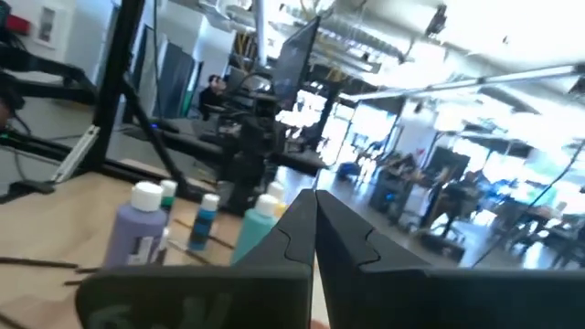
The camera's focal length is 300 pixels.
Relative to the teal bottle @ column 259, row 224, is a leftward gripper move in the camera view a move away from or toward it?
Toward.
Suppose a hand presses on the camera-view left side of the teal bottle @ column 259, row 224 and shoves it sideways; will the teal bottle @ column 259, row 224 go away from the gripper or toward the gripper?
Toward the gripper.
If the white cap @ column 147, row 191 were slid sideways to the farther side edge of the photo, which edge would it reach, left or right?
Right.
